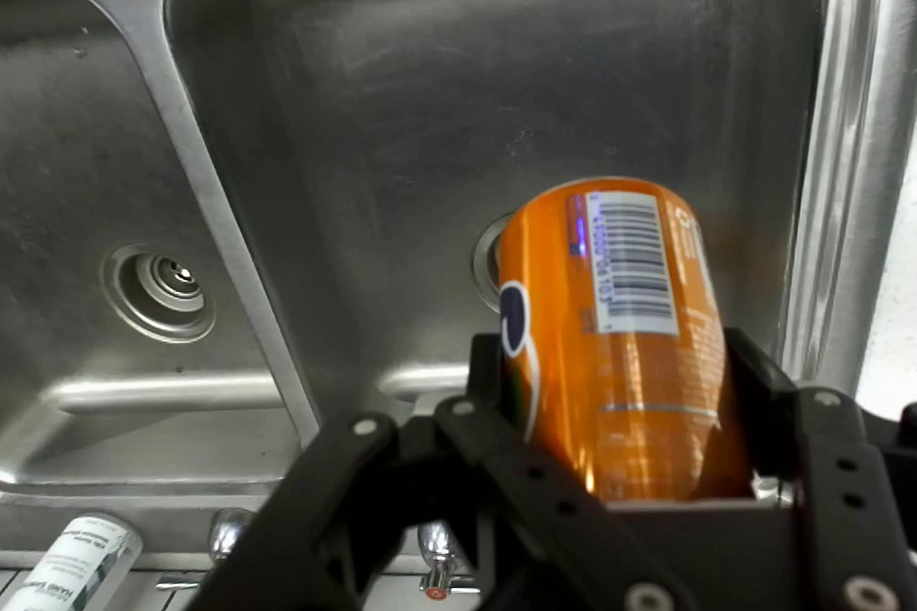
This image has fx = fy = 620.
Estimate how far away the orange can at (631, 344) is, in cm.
14.5
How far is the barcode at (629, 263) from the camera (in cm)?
15.1
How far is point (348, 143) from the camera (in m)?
0.508
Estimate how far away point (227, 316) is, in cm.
63.0
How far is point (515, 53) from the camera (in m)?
0.457
